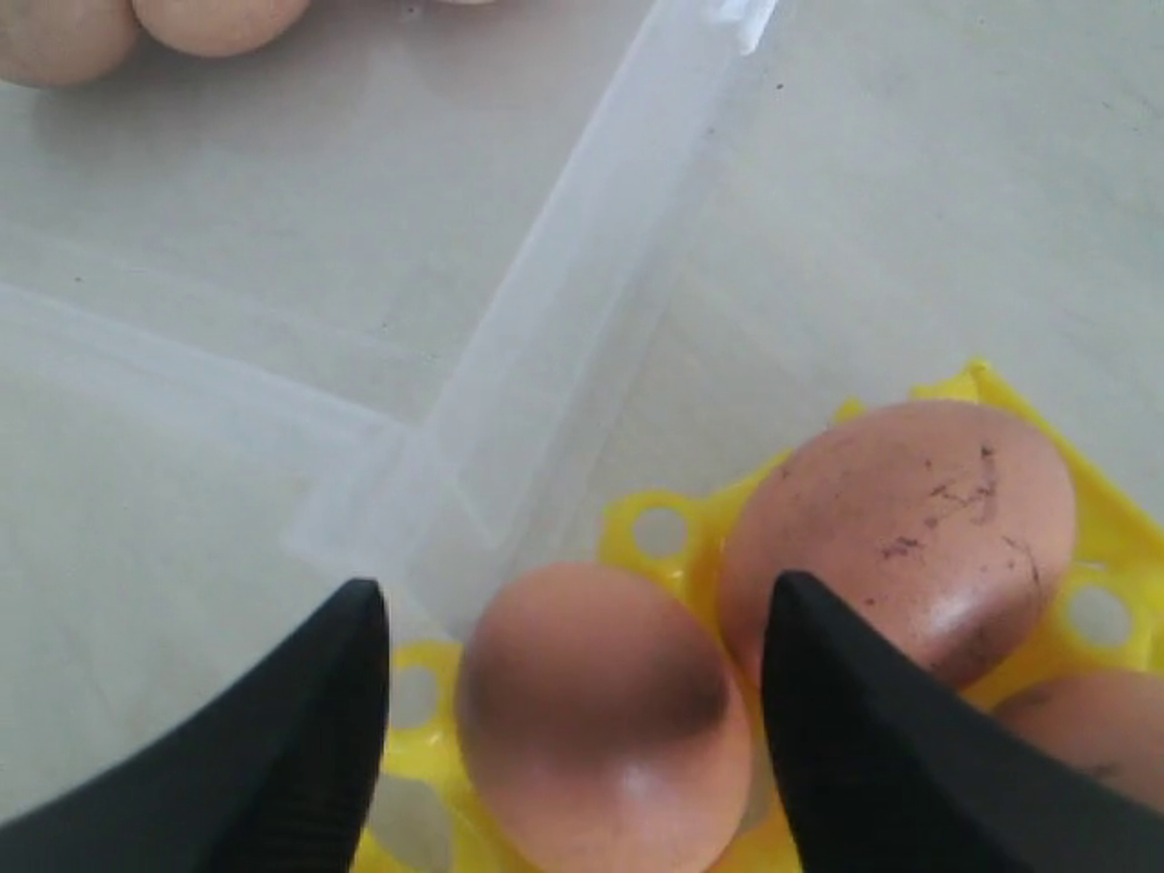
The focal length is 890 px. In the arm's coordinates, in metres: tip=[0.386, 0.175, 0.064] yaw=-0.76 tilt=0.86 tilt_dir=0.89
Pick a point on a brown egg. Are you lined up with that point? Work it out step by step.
Brown egg: pixel (604, 732)
Going straight down, the gripper lands at: (581, 656)
Error right in the image: about 0.003 m
Error up in the image: about -0.011 m
Image right, in the arm's axes = (cos(yaw), sin(yaw)) = (cos(-0.76), sin(-0.76)) = (0.725, -0.689)
Image up, in the arm's axes = (-sin(yaw), cos(yaw)) = (0.689, 0.725)
Move = error right * image right + error up * image up = 0.003 * (0.725, -0.689) + (-0.011) * (0.689, 0.725) = (-0.005, -0.010) m
New position = tip + move = (0.386, 0.175) + (-0.005, -0.010) = (0.381, 0.165) m
Length of the move = sqrt((-0.005)^2 + (-0.010)^2) = 0.011 m
Lined up (within 0.02 m)? 0.011 < 0.02, so yes
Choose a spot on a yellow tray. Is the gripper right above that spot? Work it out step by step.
Yellow tray: pixel (1117, 568)
Going straight down, the gripper lands at: (581, 656)
Error right in the image: about 0.098 m
Error up in the image: about 0.024 m
Image right, in the arm's axes = (cos(yaw), sin(yaw)) = (cos(-0.76), sin(-0.76)) = (0.725, -0.689)
Image up, in the arm's axes = (-sin(yaw), cos(yaw)) = (0.689, 0.725)
Move = error right * image right + error up * image up = 0.098 * (0.725, -0.689) + 0.024 * (0.689, 0.725) = (0.088, -0.050) m
New position = tip + move = (0.386, 0.175) + (0.088, -0.050) = (0.474, 0.125) m
Length of the move = sqrt(0.088^2 + (-0.050)^2) = 0.101 m
Lined up (within 0.02 m)? 0.101 >= 0.02, so no
